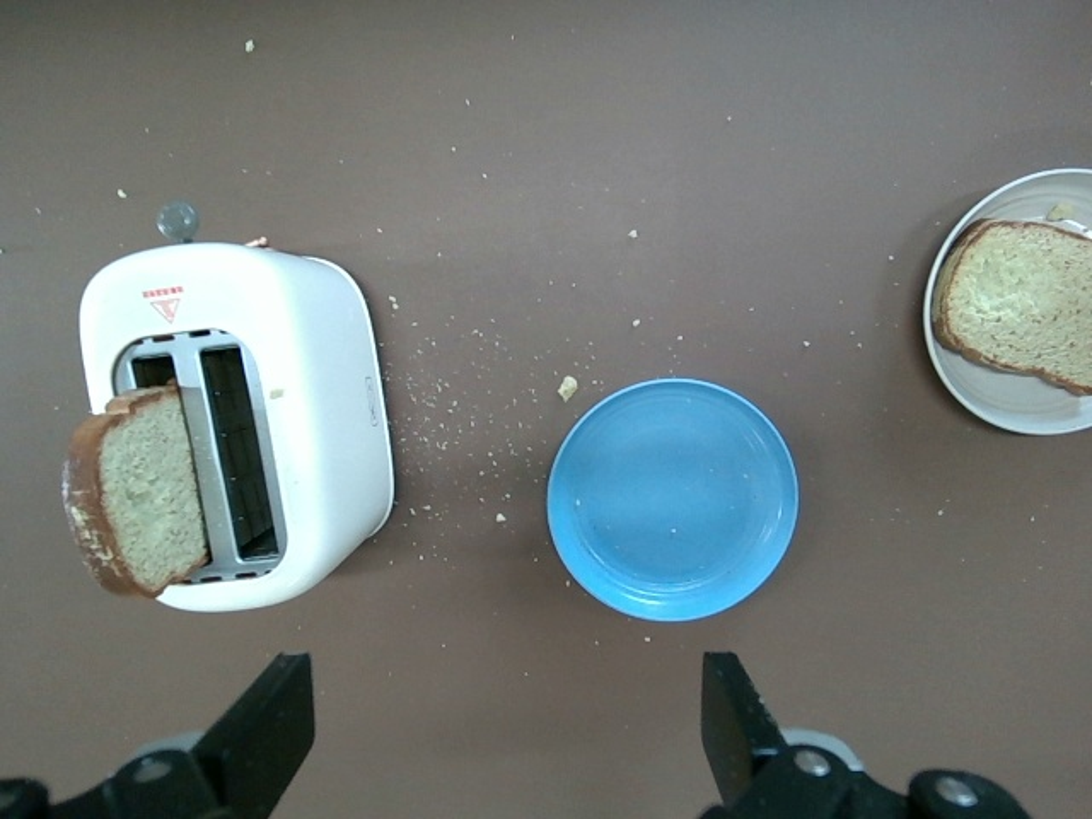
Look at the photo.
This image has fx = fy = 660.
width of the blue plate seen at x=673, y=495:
7.8 inches
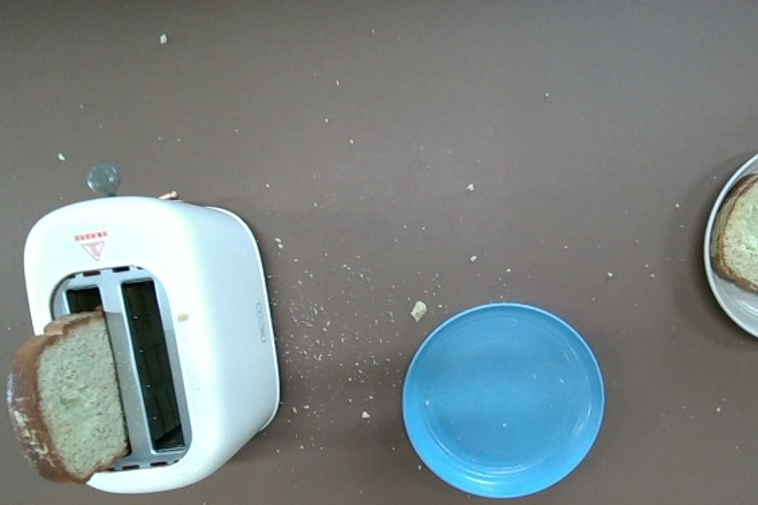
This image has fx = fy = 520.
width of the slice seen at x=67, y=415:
3.0 inches
